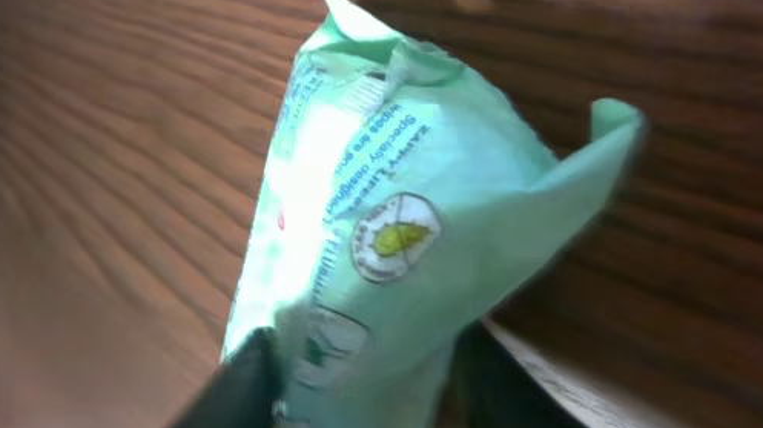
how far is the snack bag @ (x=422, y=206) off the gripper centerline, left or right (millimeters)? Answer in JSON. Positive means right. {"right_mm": 10}
